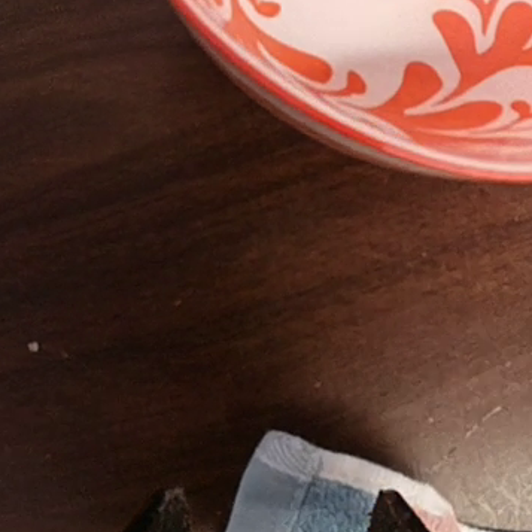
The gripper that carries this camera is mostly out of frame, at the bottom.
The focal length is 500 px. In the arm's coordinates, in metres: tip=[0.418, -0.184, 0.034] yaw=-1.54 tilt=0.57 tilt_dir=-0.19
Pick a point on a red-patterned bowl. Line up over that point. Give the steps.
Red-patterned bowl: at (477, 32)
Spot straight below the gripper: (268, 496)
Error right in the picture: about 0.053 m
Error up in the picture: about 0.113 m
Picture right, in the arm's axes = (cos(yaw), sin(yaw)) = (cos(-1.54), sin(-1.54)) = (0.031, -1.000)
Picture up, in the arm's axes = (-sin(yaw), cos(yaw)) = (1.000, 0.031)
Move = error right * picture right + error up * picture up = 0.053 * (0.031, -1.000) + 0.113 * (1.000, 0.031) = (0.115, -0.049) m
Target = tip + move = (0.418, -0.184) + (0.115, -0.049) = (0.533, -0.233) m
Length of the move = sqrt(0.115^2 + (-0.049)^2) = 0.125 m
Lined up before moving (within 0.02 m)? 0.125 >= 0.02, so no
